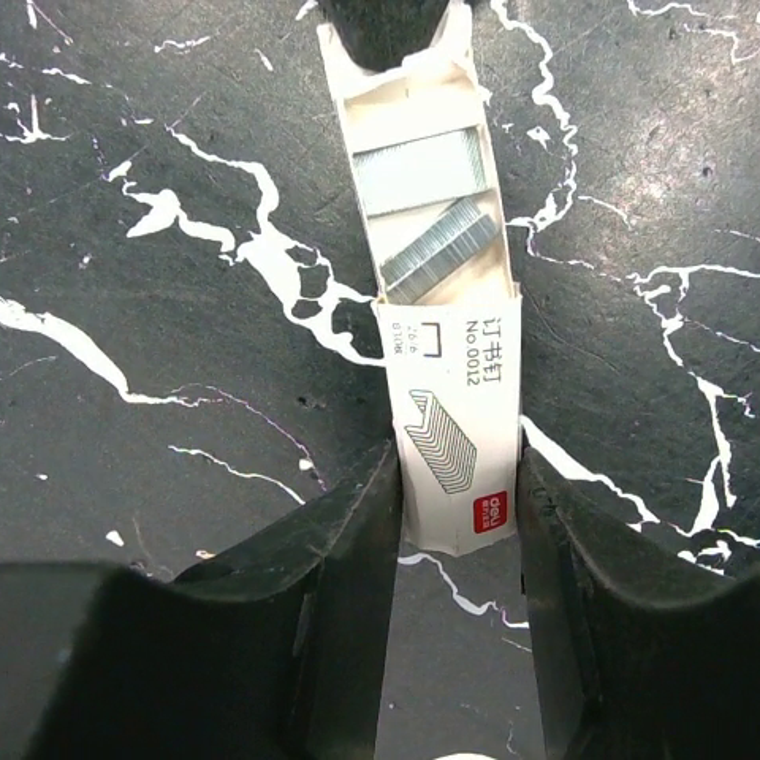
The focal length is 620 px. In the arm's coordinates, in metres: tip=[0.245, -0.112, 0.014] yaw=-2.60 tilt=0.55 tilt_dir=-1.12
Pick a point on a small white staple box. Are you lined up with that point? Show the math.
Small white staple box: at (410, 119)
Where the gripper would land: (457, 462)
Error right in the picture ≈ -0.009 m
Error up in the picture ≈ 0.076 m
Picture right, in the arm's axes = (cos(yaw), sin(yaw)) = (cos(-2.60), sin(-2.60)) = (-0.857, -0.516)
Picture up, in the arm's axes = (-sin(yaw), cos(yaw)) = (0.516, -0.857)
Move = error right × picture right + error up × picture up = -0.009 × (-0.857, -0.516) + 0.076 × (0.516, -0.857) = (0.047, -0.060) m
Target = tip + move = (0.245, -0.112) + (0.047, -0.060) = (0.292, -0.172) m
Length of the move = √(0.047² + (-0.060)²) = 0.076 m
Lined up (within 0.02 m)? 0.076 ≥ 0.02, so no
